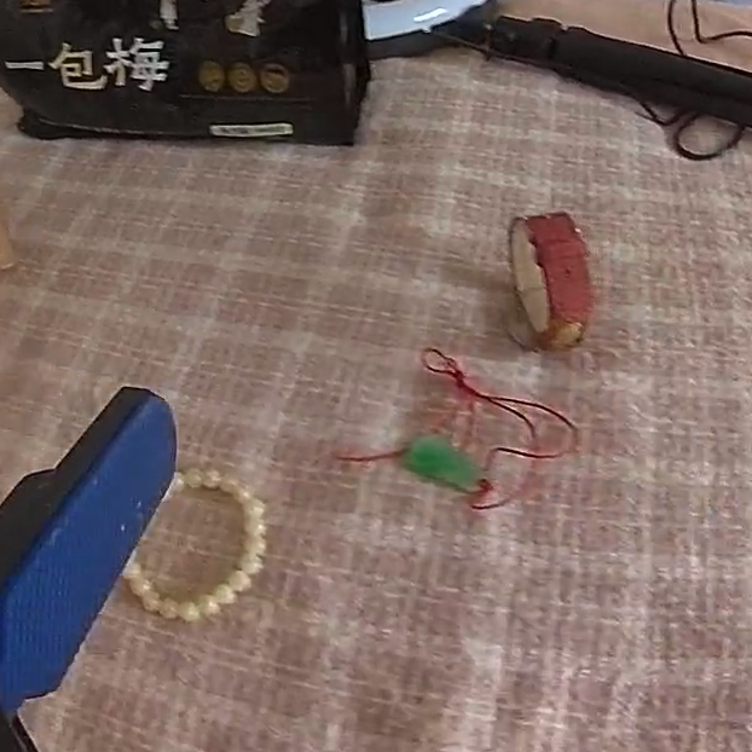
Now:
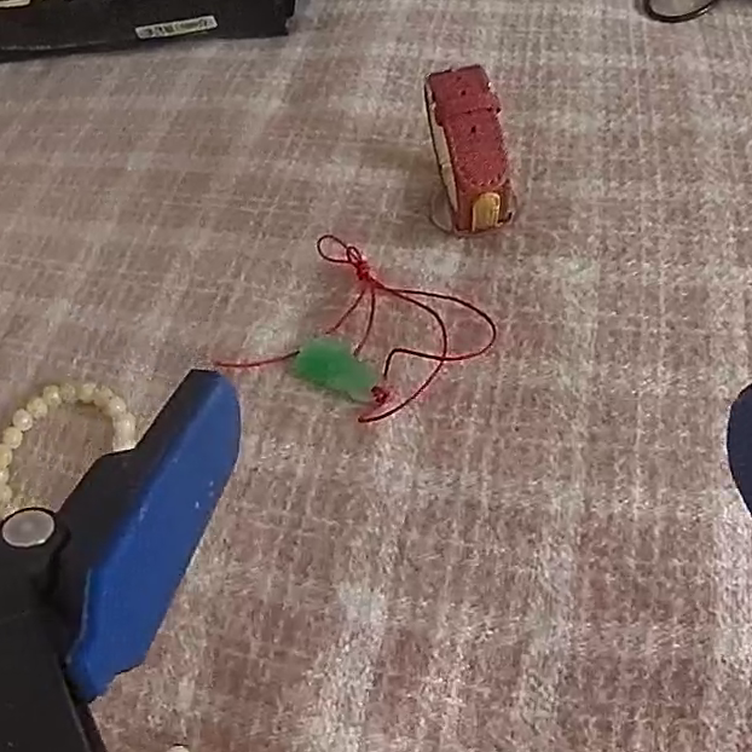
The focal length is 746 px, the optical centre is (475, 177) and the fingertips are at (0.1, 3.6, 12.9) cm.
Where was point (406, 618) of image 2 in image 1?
[520, 663]
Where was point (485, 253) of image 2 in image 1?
[560, 367]
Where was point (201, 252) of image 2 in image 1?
[305, 354]
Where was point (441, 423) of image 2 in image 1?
[536, 508]
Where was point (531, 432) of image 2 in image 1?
[609, 514]
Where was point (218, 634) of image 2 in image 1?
[361, 685]
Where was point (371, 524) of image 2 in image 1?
[487, 590]
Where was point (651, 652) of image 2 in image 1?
[708, 680]
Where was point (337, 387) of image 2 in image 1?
[447, 479]
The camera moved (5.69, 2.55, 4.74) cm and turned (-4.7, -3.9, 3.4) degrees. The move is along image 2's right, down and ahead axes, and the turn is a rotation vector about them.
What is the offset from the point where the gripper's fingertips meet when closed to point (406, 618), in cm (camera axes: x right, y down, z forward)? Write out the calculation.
Same point in image 1: (520, 663)
Lens distortion: too large to triangulate
Depth: about 17.3 cm
Right of the camera: about -1.8 cm
Down from the camera: about 11.7 cm
Offset = (right, down, depth) - fingertips = (-1.8, 11.7, 17.3) - (0.1, 3.6, 12.9) = (-1.9, 8.1, 4.4) cm
Between the fingers? no
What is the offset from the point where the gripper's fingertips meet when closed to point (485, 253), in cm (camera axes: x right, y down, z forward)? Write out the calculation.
Same point in image 1: (560, 367)
Lens distortion: small
With the camera's turn undone = (560, 367) rotated by (4.7, 3.9, -3.4) degrees = (619, 298)
Disparity in x = 619 - 485 = 134 px
Pixels from centre = 619 - 475 = 144 px
Depth = (focal length * move right - pixels from centre * move ahead) / disparity = (746 * 5.69 - 144 * 4.74) / 134 = (4244.74 - 682.56) / 134 = 3562.18 / 134 = 26.6 cm
Right of the camera = (x - centre x) * depth / focal length = (485 - 475) * 26.6 / 746 = 0.4 cm
Down from the camera = (y - centre y) * depth / focal length = (253 - 177) * 26.6 / 746 = 2.7 cm
Offset = (right, down, depth) - fingertips = (0.4, 2.7, 26.6) - (0.1, 3.6, 12.9) = (0.3, -0.9, 13.7) cm
Between the fingers? no
